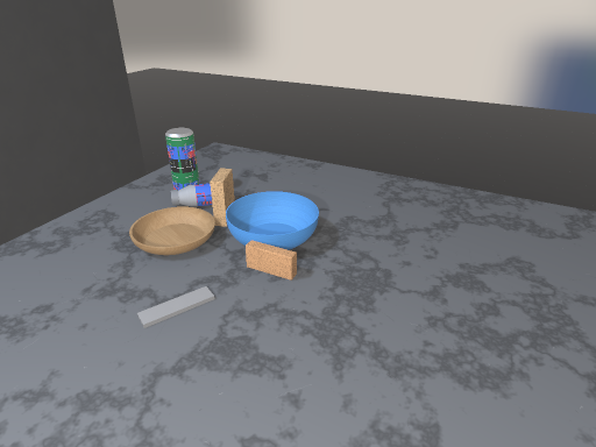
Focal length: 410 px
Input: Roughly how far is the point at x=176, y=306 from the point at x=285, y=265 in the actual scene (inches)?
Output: Roughly 6.3 inches.
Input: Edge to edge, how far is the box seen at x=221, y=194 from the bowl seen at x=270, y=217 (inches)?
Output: Roughly 0.6 inches.
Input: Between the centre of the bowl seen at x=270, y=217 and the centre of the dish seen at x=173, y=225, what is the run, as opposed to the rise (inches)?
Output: Roughly 6.6 inches.
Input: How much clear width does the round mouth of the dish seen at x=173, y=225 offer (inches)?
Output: Roughly 5.2 inches.
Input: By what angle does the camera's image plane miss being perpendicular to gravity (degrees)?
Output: Roughly 60 degrees.
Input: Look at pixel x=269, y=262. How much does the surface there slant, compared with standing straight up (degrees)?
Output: Roughly 0 degrees.
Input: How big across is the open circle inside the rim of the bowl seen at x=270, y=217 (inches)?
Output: Roughly 6.0 inches.
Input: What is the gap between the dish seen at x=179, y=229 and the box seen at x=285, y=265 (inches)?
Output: Roughly 3.3 inches.
